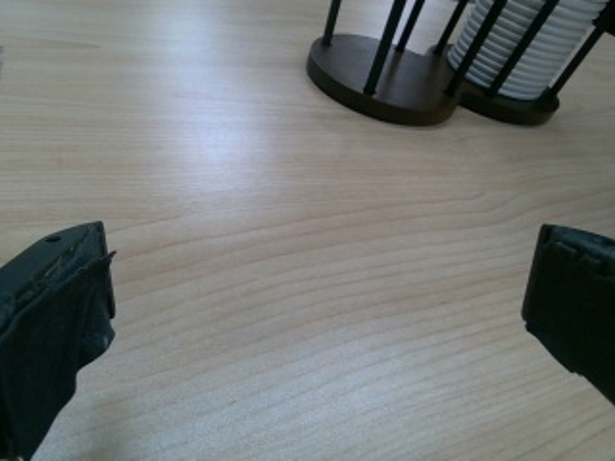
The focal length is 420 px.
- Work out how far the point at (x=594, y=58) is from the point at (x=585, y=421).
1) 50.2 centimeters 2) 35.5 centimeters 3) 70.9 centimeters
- 1) 50.2 centimeters
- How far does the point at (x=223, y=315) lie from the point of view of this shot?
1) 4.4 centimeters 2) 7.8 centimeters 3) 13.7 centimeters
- 3) 13.7 centimeters
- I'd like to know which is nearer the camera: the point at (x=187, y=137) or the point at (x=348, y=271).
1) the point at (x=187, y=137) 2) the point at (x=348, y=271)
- 2) the point at (x=348, y=271)
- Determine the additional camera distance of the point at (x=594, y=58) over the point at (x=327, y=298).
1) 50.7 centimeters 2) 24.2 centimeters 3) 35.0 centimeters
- 3) 35.0 centimeters
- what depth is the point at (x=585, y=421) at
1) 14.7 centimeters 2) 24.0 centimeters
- 1) 14.7 centimeters
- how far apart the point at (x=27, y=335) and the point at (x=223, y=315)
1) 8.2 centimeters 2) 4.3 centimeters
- 1) 8.2 centimeters
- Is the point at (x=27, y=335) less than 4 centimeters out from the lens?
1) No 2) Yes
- 1) No
